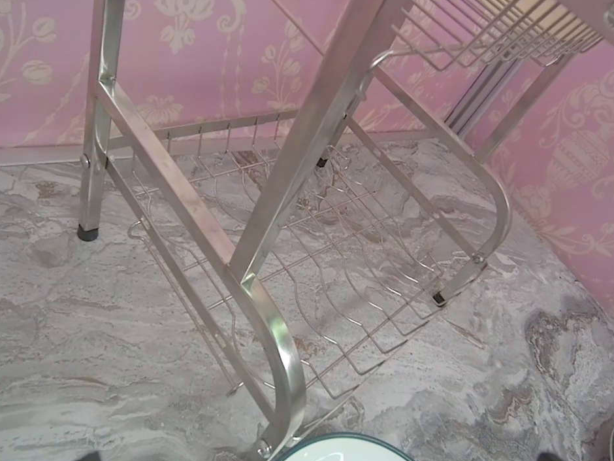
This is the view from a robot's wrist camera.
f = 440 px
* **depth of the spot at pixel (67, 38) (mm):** 381
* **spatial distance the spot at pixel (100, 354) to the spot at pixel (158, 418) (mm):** 62
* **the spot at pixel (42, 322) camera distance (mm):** 325
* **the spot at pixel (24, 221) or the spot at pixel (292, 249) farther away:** spot at pixel (292, 249)
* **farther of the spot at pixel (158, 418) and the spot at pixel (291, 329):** spot at pixel (291, 329)
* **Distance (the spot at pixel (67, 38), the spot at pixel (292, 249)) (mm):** 274
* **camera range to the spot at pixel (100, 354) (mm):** 327
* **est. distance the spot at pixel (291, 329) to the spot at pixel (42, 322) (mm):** 200
